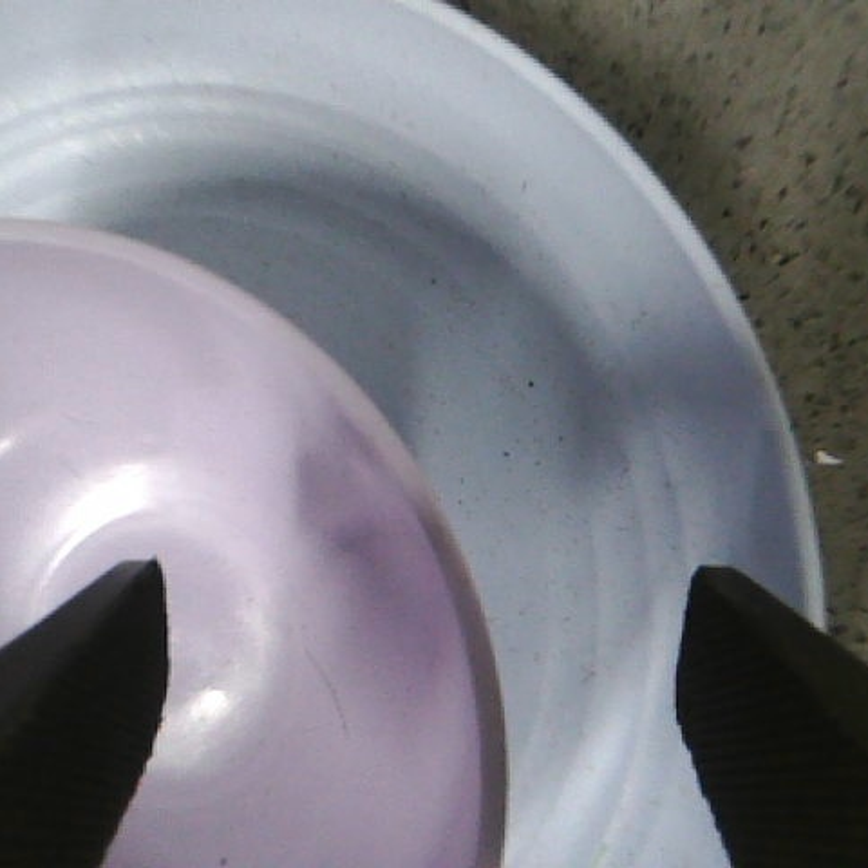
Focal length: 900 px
Query: what's the forward distance to the bowl located at (80, 405) from the fingertips along the tool axis
1: 140mm
2: 46mm
3: 244mm
4: 80mm
Result: 2
Query: The bowl located at (80, 405), left of the hand or right of it?
1: left
2: right
Result: 1
Query: How far do you have to raise or lower the gripper, in its own frame, to point straight at the bowl located at (80, 405) in mm?
Result: 14mm up
